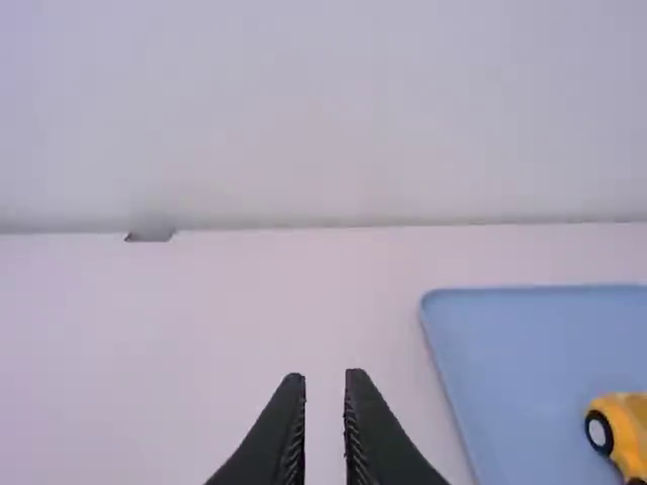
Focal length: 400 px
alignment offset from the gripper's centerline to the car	right: 200 millimeters, then down: 149 millimeters
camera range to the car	270 millimeters
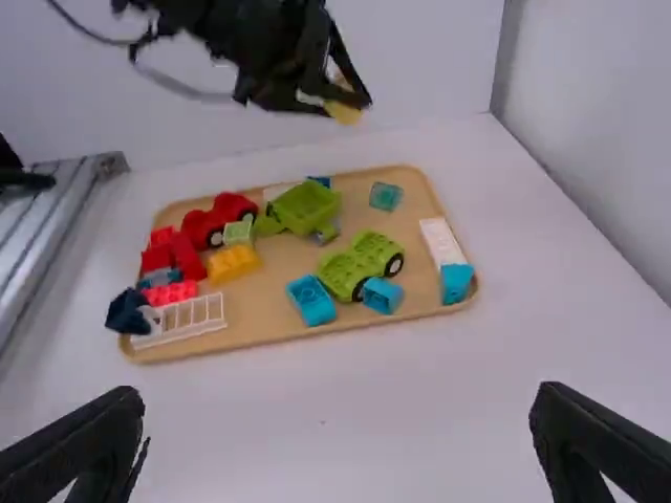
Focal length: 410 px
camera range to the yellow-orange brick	470 millimeters
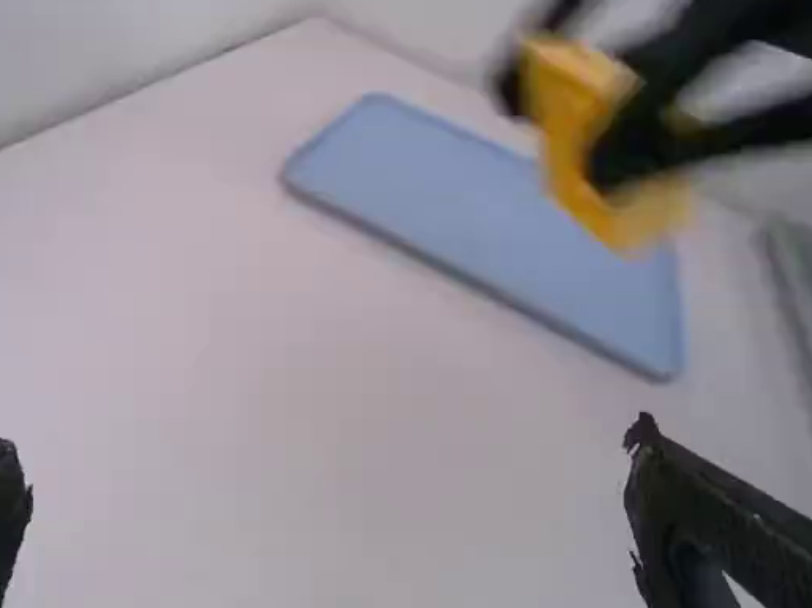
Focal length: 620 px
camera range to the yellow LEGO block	134 millimeters
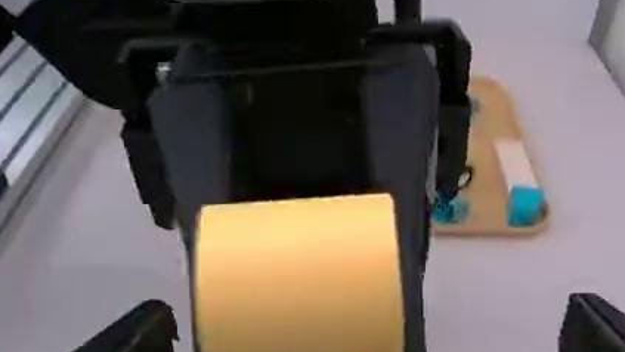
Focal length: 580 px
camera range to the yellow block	86 millimeters
